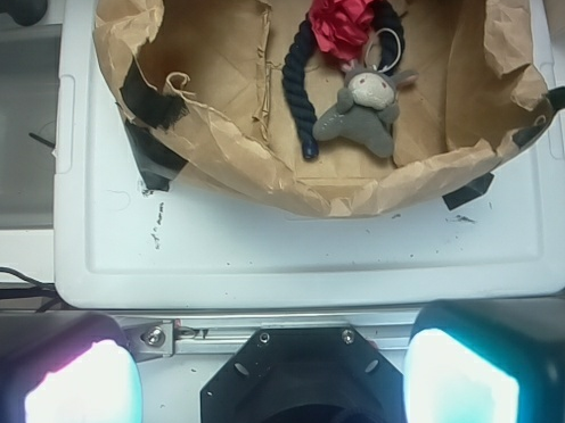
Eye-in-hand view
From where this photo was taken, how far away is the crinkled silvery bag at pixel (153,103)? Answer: Not in the image
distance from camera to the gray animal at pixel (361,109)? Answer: Roughly 27.4 centimetres
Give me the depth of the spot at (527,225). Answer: Roughly 30.1 centimetres
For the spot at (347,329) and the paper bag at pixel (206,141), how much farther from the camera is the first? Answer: Roughly 10.2 centimetres
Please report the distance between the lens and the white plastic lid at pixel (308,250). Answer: Roughly 29.1 centimetres
